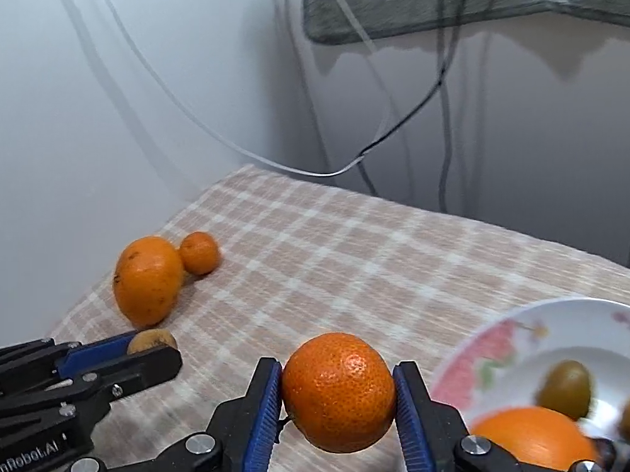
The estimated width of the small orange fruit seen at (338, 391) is 31 mm.
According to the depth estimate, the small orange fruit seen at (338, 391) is 102 mm from the camera.
